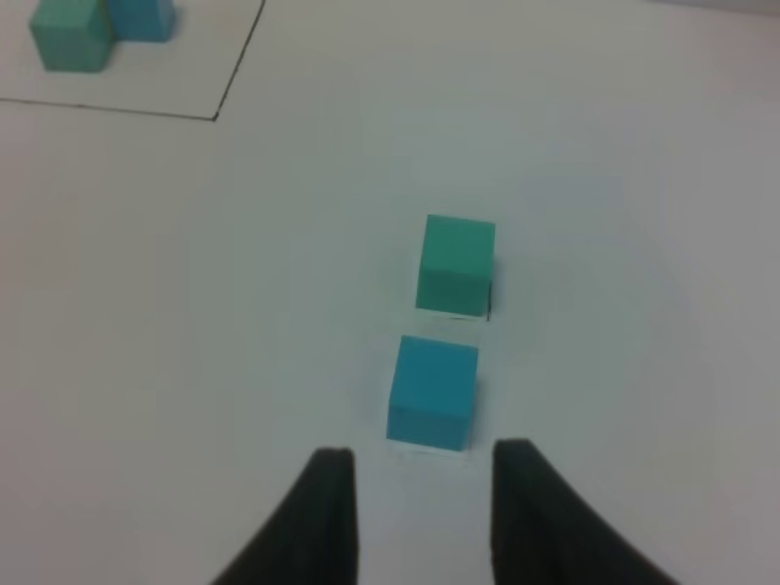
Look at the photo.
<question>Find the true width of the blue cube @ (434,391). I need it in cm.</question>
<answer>4.0 cm</answer>
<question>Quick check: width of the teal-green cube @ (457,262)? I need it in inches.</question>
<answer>1.6 in</answer>
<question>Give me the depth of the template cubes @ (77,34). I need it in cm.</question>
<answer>55.0 cm</answer>
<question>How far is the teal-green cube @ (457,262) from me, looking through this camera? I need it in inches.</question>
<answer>16.3 in</answer>
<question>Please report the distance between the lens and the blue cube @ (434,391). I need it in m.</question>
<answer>0.364 m</answer>
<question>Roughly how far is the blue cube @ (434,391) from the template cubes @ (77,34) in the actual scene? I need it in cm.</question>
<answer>39.3 cm</answer>
